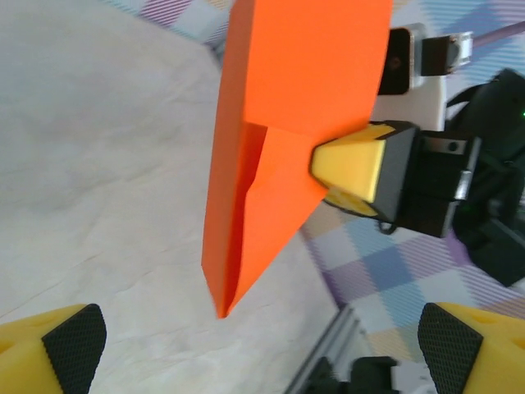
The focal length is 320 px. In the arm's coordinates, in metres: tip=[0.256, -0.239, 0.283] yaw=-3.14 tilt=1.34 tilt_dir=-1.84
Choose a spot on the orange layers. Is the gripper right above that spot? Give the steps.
Orange layers: at (287, 123)
Going straight down, the gripper lands: below the picture
Error right in the picture ~ 0.006 m
Error up in the picture ~ 0.094 m
Picture right, in the arm's axes = (cos(yaw), sin(yaw)) = (cos(-3.14), sin(-3.14)) = (-1.000, -0.002)
Picture up, in the arm's axes = (-sin(yaw), cos(yaw)) = (0.002, -1.000)
Move = error right * picture right + error up * picture up = 0.006 * (-1.000, -0.002) + 0.094 * (0.002, -1.000) = (-0.006, -0.094) m
New position = tip + move = (0.256, -0.239) + (-0.006, -0.094) = (0.250, -0.333) m
Distance to move = sqrt((-0.006)**2 + (-0.094)**2) = 0.094 m
Lined up (within 0.02 m)? 0.094 >= 0.02, so no
